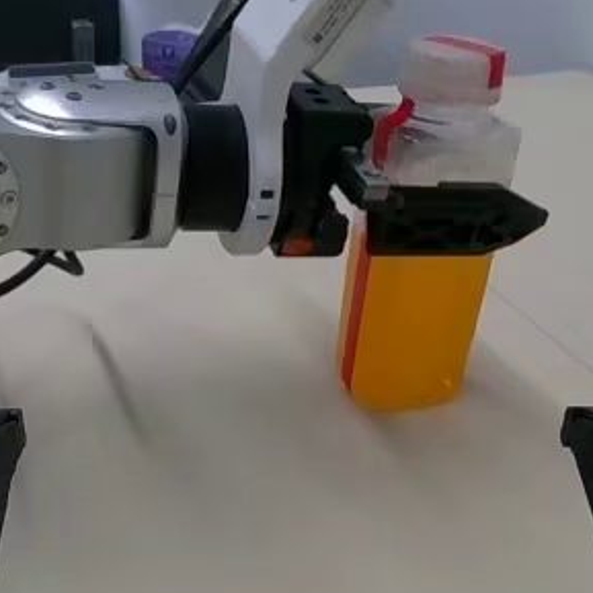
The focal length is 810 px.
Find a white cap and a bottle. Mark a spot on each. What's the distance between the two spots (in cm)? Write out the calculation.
White cap: pixel (450, 68), depth: about 28.8 cm
Bottle: pixel (409, 306), depth: about 33.9 cm
Difference in the image plane: about 8.2 cm
Depth difference = 33.9 - 28.8 = 5.1 cm
Distance = sqrt(difference in the image plane^2 + depth difference^2) = sqrt(8.2^2 + 5.1^2) = 9.7 cm
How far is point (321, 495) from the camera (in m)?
0.325
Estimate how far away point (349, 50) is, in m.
0.273
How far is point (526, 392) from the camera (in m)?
0.386
